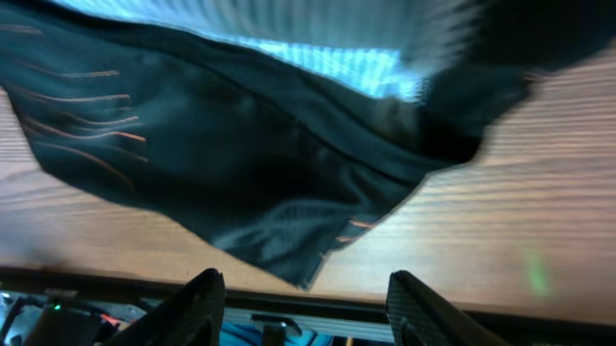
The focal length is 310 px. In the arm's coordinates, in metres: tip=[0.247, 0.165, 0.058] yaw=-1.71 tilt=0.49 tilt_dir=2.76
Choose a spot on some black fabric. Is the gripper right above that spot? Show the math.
Black fabric: pixel (183, 126)
Spot straight below the gripper: (325, 133)
Error right in the image ~ -0.066 m
Error up in the image ~ -0.005 m (measured parallel to the ground, though from here the point appears above the landing spot)
Image right, in the arm's axes = (cos(yaw), sin(yaw)) = (cos(-1.71), sin(-1.71)) = (-0.139, -0.990)
Image up, in the arm's axes = (-sin(yaw), cos(yaw)) = (0.990, -0.139)
Move = error right * image right + error up * image up = -0.066 * (-0.139, -0.990) + (-0.005) * (0.990, -0.139) = (0.004, 0.066) m
New position = tip + move = (0.247, 0.165) + (0.004, 0.066) = (0.251, 0.231) m
Length of the move = sqrt(0.004**2 + 0.066**2) = 0.066 m
Lined up (within 0.02 m)? 0.066 >= 0.02, so no
